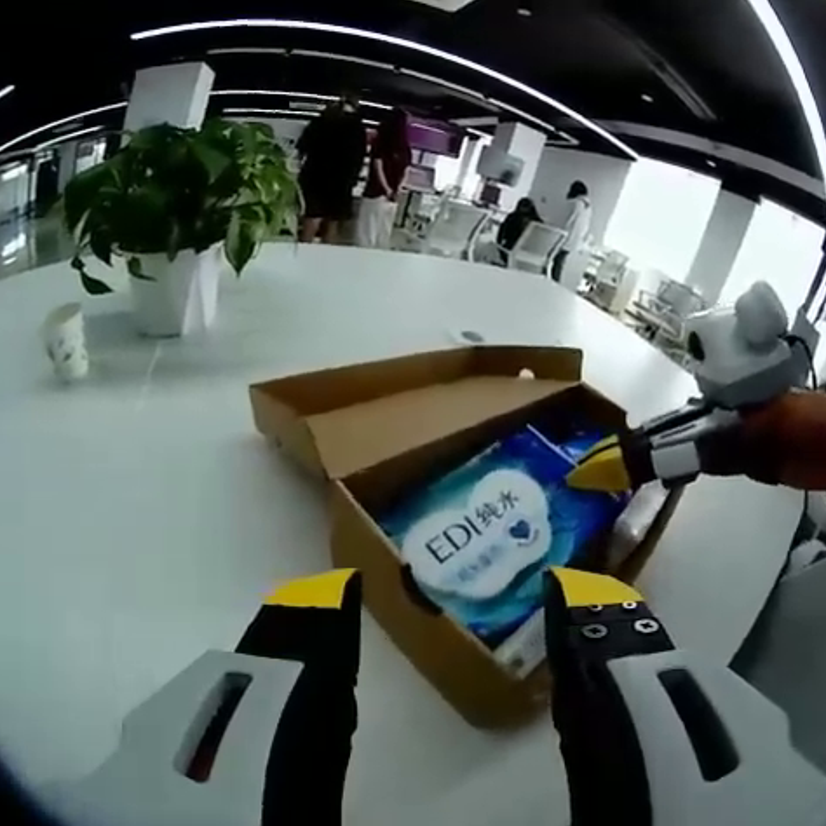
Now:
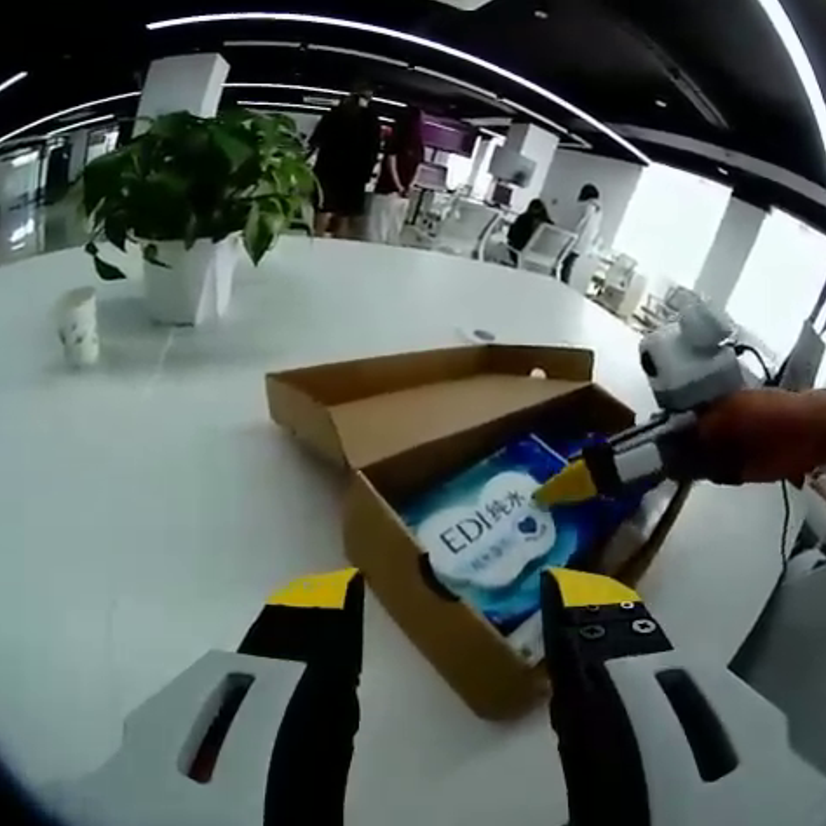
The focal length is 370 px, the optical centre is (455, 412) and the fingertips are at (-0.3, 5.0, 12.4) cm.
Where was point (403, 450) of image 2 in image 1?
[384, 459]
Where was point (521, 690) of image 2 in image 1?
[510, 703]
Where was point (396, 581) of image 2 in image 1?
[382, 591]
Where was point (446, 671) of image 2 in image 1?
[437, 682]
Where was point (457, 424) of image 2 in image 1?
[443, 429]
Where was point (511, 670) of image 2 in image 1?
[500, 683]
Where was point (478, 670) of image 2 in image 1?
[467, 681]
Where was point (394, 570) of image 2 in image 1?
[379, 581]
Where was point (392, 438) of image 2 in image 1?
[373, 446]
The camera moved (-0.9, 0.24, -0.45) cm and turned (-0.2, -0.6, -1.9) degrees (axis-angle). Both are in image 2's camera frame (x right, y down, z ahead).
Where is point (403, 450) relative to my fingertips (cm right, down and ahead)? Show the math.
In image 1: (384, 459)
Lens distortion: small
Corrected for the turn = (384, 459) rotated by (0.2, 0.6, 1.9) degrees = (387, 455)
Disparity in x = 387 - 403 = -16 px
Pixels from centre = 387 - 455 = -68 px
Depth = (focal length * move right - pixels from centre * move ahead) / disparity = (370 * (-0.9) - (-68) * (-0.45)) / (-16) = (-333 - 30.6) / (-16) = -363.6 / (-16) = 22.7 cm
Right of the camera = (x - centre x) * depth / focal length = (403 - 455) * 22.7 / 370 = -3.2 cm
Down from the camera = (y - centre y) * depth / focal length = (450 - 412) * 22.7 / 370 = 2.3 cm
From the fingertips = (right, down, depth) - fingertips = (-3.2, 2.3, 22.7) - (-0.3, 5.0, 12.4) = (-2.9, -2.7, 10.3) cm
Between the fingers? no
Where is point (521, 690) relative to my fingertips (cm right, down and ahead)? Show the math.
In image 1: (510, 703)
Lens distortion: too large to triangulate
Depth: about 13.6 cm
Right of the camera: about 3.1 cm
Down from the camera: about 13.2 cm
From the fingertips = (right, down, depth) - fingertips = (3.1, 13.2, 13.6) - (-0.3, 5.0, 12.4) = (3.4, 8.2, 1.2) cm
Between the fingers? no
